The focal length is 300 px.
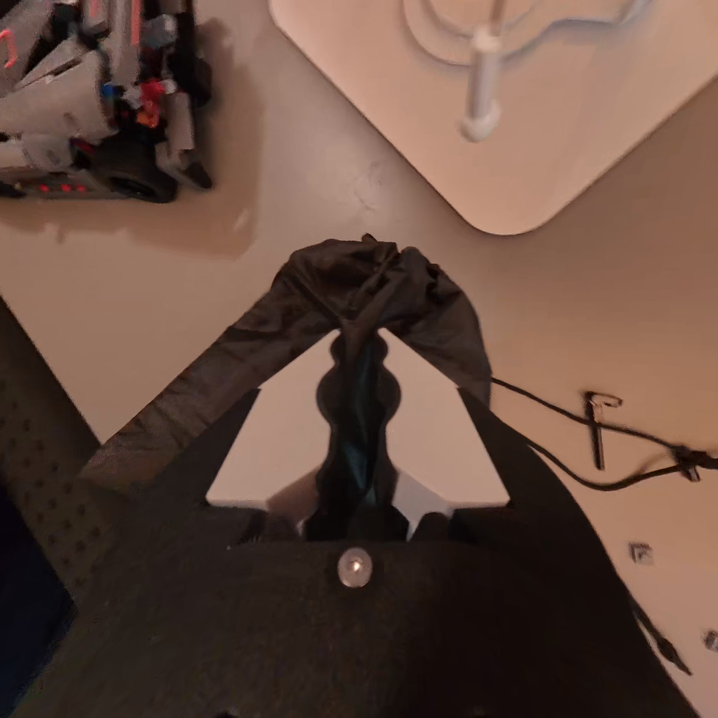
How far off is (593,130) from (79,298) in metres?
0.372

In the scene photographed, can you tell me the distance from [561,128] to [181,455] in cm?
21.6

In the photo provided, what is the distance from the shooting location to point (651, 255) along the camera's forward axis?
14.8 centimetres

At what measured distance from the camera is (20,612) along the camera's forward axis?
0.845 ft

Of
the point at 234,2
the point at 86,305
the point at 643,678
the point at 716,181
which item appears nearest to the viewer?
the point at 643,678

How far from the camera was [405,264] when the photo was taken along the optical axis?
0.484 ft

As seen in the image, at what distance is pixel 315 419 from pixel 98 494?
0.267 metres

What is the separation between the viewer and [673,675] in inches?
6.15

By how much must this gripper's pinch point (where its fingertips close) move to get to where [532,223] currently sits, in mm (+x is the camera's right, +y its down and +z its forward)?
(91, -56, 6)

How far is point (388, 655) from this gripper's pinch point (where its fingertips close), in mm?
125

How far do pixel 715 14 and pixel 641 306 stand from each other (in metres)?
0.128

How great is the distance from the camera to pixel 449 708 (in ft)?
0.121

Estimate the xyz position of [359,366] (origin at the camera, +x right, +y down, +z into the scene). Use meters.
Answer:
(0.000, 0.003, 0.135)

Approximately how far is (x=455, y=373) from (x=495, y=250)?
7.6 centimetres

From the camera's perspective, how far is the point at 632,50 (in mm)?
142

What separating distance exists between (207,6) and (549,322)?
30.2 cm

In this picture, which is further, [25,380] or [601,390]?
[25,380]

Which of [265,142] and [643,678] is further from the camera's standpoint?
[265,142]

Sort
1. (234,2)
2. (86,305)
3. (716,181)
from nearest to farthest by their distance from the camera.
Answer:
(716,181) < (234,2) < (86,305)

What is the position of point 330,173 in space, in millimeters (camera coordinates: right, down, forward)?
(-18, -117, 190)

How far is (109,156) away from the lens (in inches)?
7.18

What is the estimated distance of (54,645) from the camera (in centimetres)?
27.4

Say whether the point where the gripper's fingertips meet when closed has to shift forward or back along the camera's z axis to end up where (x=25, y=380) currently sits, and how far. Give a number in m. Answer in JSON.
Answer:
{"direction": "forward", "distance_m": 0.104}

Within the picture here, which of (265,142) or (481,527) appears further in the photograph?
(265,142)

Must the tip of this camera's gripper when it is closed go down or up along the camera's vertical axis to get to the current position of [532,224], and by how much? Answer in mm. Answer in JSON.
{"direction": "up", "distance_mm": 56}

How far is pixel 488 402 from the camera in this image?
152 mm

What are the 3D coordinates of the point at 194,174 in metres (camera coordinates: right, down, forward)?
(-0.104, -0.117, 0.191)
